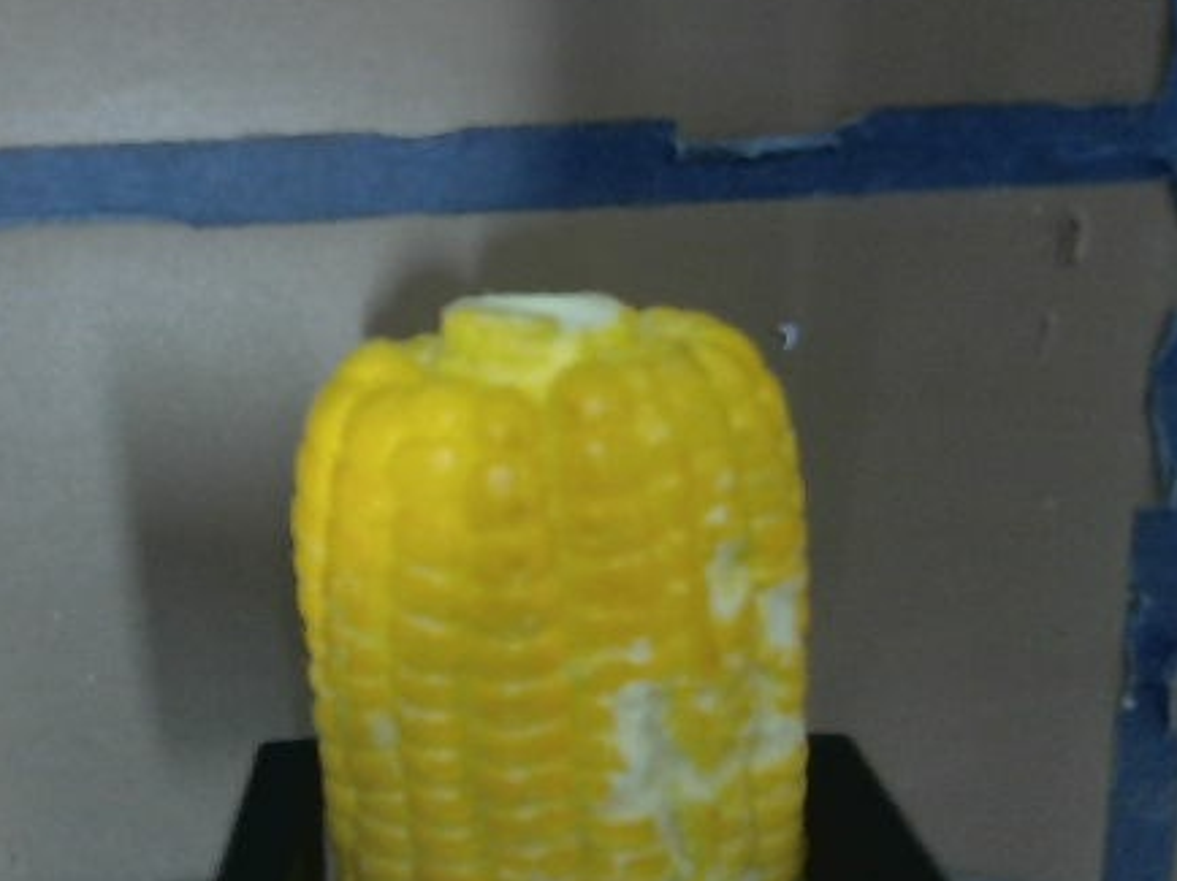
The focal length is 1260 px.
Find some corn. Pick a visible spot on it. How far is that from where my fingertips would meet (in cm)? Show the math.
Where the fingertips would meet: pixel (549, 805), depth ≈ 16.0 cm
Corn: pixel (549, 540), depth ≈ 10.7 cm
Forward = object depth − fingertip depth = 10.7 − 16.0 = -5.3 cm
Right of the fingertips ≈ -0.4 cm
Down from the fingertips ≈ -4.2 cm
Distance = √(forward² + right² + down²) = √((-5.3)² + (-0.4)² + (-4.2)²) = 6.8 cm
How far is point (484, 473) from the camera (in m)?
0.107
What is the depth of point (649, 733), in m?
0.110
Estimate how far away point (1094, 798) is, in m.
0.171
